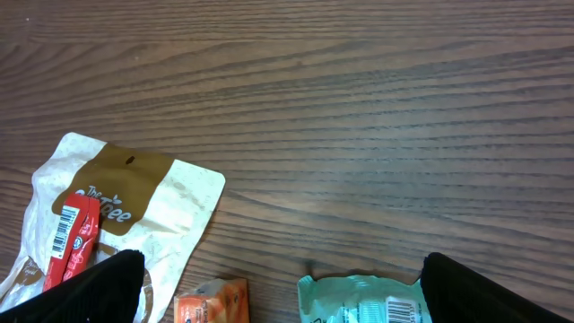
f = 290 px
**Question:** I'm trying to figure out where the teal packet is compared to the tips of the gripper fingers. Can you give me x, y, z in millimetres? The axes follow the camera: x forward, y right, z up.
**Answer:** (69, 42, -44)

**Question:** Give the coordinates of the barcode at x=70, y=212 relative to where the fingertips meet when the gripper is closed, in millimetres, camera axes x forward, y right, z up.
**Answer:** (99, -144, 0)

